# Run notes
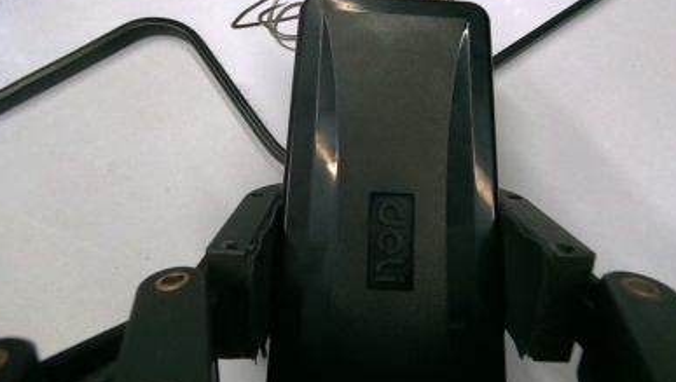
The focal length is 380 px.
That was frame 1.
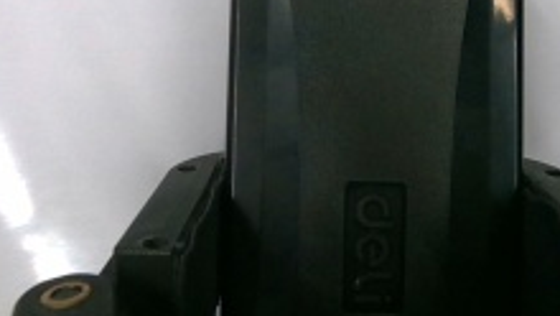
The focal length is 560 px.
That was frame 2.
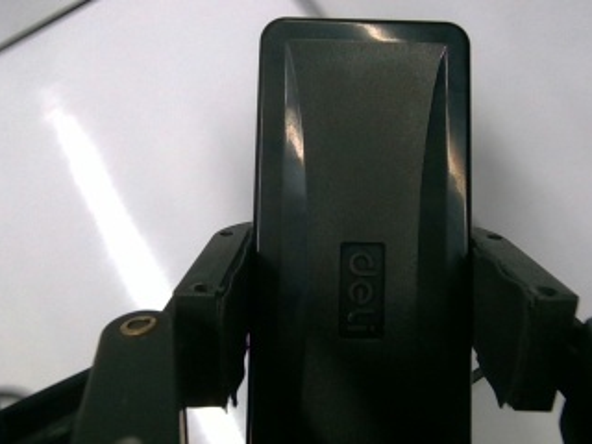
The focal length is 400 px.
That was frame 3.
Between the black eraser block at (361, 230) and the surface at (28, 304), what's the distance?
5.3 in

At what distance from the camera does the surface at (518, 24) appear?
6.2 in

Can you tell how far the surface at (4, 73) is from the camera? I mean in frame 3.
6.7 in

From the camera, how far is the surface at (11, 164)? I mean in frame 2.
4.6 in

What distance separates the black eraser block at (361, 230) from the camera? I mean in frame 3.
3.0 in

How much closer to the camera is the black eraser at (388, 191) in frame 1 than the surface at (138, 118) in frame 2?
1.8 in

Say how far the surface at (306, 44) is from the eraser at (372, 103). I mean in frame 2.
0.5 in

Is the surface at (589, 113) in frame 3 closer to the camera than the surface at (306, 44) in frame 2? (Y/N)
N

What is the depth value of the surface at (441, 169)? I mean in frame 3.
3.1 in

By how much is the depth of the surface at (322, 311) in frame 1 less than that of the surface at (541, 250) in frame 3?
2.8 in

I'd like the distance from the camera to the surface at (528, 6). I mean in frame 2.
4.9 in

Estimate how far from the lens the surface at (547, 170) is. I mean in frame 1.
4.7 in

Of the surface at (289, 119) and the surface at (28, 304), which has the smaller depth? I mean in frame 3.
the surface at (289, 119)

